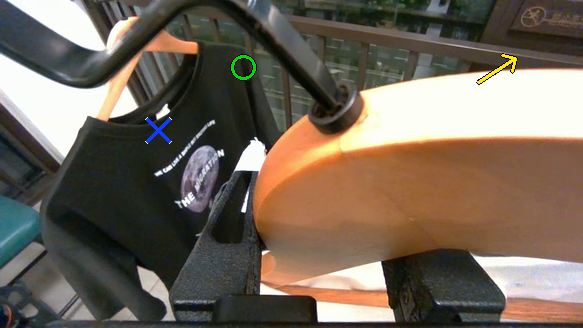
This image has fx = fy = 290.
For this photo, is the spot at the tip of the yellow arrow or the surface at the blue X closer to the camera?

The surface at the blue X.

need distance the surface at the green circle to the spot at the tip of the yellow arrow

Approx. 56.0 cm.

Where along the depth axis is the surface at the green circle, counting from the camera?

Approx. 55.6 cm.

